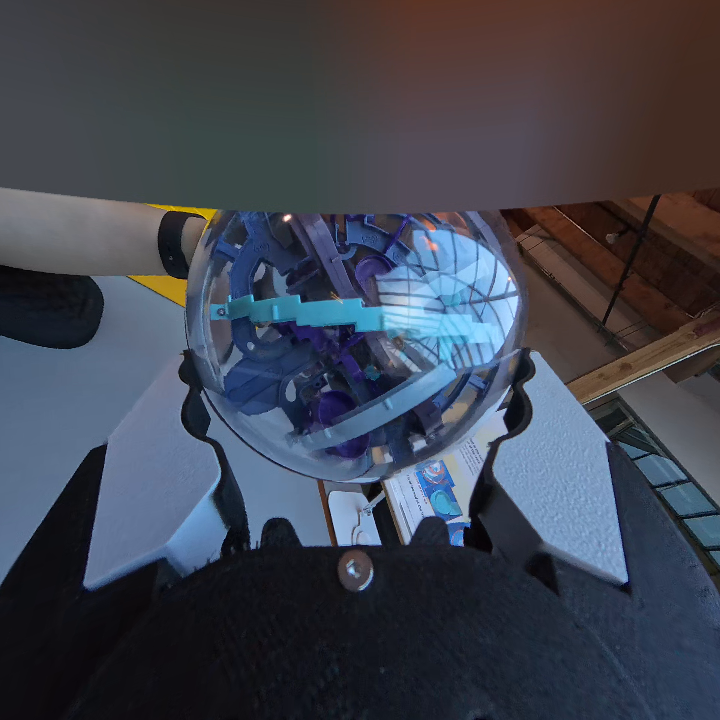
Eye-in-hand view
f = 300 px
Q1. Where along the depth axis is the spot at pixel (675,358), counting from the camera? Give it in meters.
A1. 2.245 m

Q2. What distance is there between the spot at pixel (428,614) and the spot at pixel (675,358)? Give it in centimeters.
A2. 320.8 cm

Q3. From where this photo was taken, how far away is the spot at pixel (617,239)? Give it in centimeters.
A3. 333.2 cm

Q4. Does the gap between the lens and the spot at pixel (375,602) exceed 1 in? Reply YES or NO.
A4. YES

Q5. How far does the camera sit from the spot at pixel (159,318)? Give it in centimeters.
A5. 46.8 cm

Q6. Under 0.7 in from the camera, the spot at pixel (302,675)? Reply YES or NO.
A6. NO

